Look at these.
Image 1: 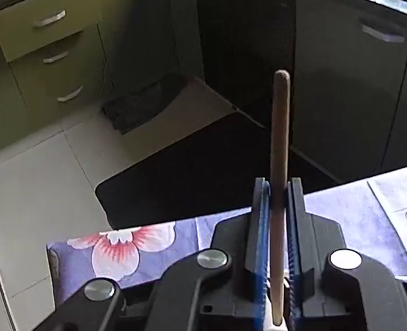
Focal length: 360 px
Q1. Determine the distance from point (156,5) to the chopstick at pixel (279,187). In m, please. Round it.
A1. About 1.7 meters, straight-line.

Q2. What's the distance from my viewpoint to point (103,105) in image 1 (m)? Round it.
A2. Close to 1.9 meters.

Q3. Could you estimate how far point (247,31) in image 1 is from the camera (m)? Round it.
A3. I'd say 1.3 meters.

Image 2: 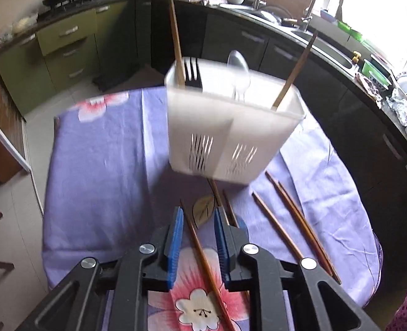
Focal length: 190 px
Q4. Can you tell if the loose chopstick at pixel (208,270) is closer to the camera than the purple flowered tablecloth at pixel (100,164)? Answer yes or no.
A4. Yes

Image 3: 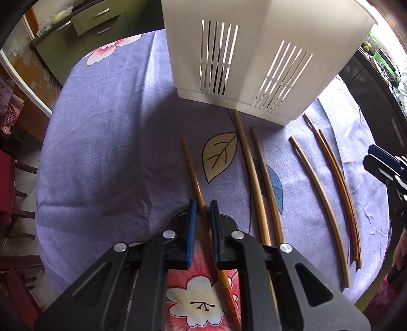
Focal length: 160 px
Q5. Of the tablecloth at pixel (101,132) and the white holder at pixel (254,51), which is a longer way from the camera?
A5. The tablecloth, by depth.

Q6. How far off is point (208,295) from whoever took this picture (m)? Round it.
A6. That's 0.1 meters.

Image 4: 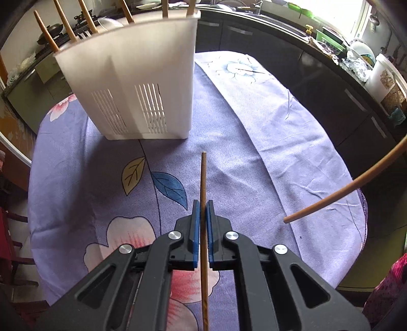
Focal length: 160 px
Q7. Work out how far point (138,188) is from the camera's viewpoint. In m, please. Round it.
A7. Depth: 0.2 meters.

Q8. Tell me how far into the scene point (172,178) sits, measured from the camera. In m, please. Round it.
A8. It's 0.2 meters away.

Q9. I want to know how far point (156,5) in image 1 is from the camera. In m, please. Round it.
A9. I'd estimate 1.6 meters.

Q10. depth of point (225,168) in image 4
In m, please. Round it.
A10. Roughly 0.2 meters from the viewpoint.

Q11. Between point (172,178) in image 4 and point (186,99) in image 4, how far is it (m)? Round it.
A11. They're about 0.1 meters apart.

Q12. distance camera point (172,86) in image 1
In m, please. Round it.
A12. Maybe 1.9 meters.

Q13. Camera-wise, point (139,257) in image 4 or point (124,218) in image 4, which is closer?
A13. Pretty sure it's point (139,257) in image 4.

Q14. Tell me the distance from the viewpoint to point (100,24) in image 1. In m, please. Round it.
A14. Estimated at 1.6 meters.

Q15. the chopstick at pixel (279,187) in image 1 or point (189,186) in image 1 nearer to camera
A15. It looks like the chopstick at pixel (279,187) in image 1 is nearer.

